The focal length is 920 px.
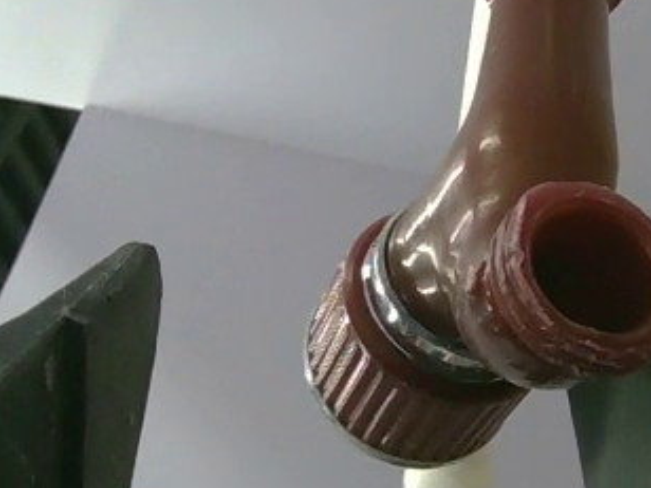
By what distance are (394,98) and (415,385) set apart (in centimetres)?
78.2

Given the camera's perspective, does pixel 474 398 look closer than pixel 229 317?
Yes

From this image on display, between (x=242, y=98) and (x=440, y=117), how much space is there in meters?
0.216

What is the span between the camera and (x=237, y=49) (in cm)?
89.9

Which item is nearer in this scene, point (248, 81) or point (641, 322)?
point (641, 322)

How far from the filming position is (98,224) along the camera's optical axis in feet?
3.327

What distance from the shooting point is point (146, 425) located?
0.907 meters

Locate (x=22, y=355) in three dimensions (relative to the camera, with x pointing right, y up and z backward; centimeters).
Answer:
(-3.2, -1.2, -9.9)

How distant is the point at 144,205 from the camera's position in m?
1.019

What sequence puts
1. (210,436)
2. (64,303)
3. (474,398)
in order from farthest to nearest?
1. (210,436)
2. (474,398)
3. (64,303)

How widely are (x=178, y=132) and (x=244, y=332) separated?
261 millimetres

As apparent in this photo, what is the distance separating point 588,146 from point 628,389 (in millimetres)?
29

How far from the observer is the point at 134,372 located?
135 mm

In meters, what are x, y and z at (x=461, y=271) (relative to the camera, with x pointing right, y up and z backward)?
(0.017, -0.003, -0.111)

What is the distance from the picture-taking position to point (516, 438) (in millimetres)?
879

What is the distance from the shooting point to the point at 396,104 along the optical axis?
2.982ft

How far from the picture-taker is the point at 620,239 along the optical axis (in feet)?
0.303

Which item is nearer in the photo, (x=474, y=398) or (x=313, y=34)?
(x=474, y=398)

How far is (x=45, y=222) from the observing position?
102.2 cm

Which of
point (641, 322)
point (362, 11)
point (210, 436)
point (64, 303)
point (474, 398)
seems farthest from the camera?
point (210, 436)

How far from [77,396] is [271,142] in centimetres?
93.4

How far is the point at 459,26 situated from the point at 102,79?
42.9 centimetres

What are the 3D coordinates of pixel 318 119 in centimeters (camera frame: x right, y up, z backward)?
(-0.7, 13.3, -96.8)
